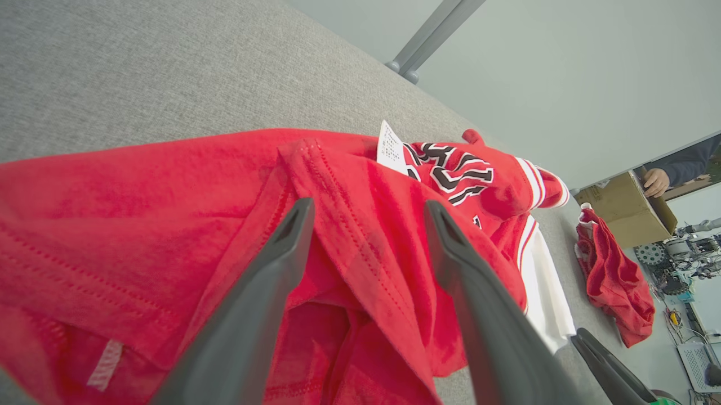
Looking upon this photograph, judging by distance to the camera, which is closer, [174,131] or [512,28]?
[174,131]

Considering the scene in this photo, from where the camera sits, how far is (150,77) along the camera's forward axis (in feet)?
0.479

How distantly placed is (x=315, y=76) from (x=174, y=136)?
127 millimetres

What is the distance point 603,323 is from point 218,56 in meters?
0.500

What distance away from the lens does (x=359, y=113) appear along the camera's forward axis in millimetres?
237

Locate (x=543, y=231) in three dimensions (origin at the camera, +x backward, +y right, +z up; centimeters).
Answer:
(-33.8, 22.9, -4.9)

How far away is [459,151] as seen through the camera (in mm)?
193

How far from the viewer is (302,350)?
12.3 centimetres

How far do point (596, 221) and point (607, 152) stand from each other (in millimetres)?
592

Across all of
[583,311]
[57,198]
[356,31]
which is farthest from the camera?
[356,31]

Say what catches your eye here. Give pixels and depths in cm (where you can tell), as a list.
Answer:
- red cloth (169, 225)
- cardboard box (626, 210): 84.8 cm

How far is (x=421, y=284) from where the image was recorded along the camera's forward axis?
13.2cm

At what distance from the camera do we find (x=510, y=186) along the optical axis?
0.678 ft

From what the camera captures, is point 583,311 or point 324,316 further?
point 583,311

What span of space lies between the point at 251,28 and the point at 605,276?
1.479 ft

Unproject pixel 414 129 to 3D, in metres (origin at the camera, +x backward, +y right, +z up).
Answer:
(-0.278, 0.055, 0.065)

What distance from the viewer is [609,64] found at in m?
0.553

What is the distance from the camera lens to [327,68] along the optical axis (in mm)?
244
